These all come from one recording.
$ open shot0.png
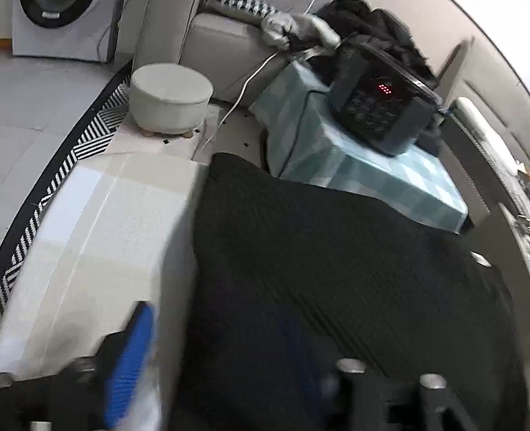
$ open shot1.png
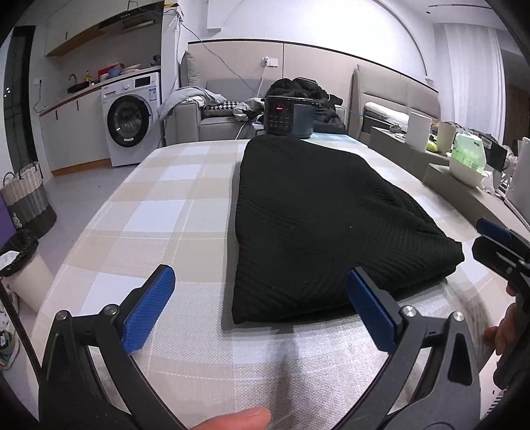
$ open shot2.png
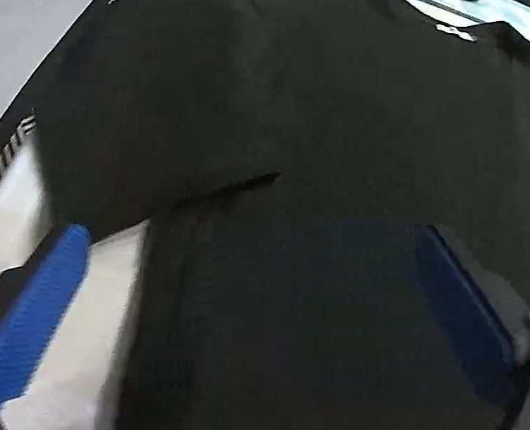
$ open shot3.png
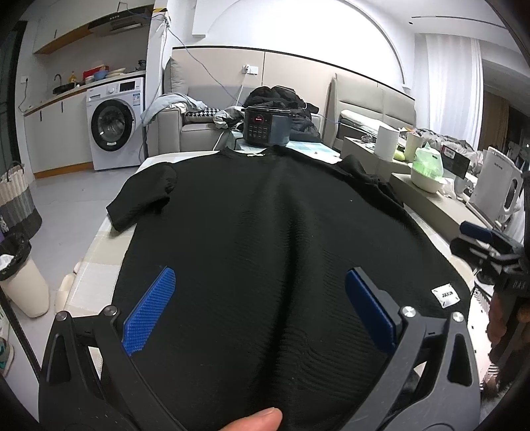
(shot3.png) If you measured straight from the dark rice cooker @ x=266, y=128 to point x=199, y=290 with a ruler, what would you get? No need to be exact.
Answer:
Roughly 44 inches.
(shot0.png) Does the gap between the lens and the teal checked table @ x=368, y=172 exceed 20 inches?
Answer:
Yes.
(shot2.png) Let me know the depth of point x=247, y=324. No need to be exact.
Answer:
Point x=247, y=324 sits about 9 inches away.
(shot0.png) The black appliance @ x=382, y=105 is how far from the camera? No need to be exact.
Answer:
28 inches.
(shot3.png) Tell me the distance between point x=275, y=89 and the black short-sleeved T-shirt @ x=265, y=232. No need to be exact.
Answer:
Roughly 93 inches in a straight line.
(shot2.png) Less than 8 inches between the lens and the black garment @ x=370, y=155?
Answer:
No.
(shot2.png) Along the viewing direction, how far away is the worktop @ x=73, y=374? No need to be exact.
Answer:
7 inches from the camera.
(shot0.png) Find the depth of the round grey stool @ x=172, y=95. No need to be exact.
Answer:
37 inches from the camera.
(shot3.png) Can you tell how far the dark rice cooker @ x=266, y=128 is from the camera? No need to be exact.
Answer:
It's about 46 inches away.
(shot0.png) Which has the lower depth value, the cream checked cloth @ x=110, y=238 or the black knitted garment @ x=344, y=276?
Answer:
The cream checked cloth is closer.
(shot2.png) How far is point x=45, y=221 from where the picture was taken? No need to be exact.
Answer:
Roughly 9 inches from the viewpoint.
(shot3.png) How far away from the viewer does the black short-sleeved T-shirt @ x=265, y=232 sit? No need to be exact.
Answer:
14 inches or so.
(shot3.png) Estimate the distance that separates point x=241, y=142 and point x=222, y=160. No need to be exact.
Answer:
Approximately 29 inches.
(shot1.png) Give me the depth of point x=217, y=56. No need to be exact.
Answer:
Close to 76 inches.
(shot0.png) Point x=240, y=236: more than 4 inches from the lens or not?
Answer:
Yes.
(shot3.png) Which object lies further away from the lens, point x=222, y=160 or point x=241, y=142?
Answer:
That would be point x=241, y=142.
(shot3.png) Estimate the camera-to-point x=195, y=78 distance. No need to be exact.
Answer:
Somewhere near 84 inches.
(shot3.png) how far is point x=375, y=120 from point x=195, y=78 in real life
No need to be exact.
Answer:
approx 107 inches
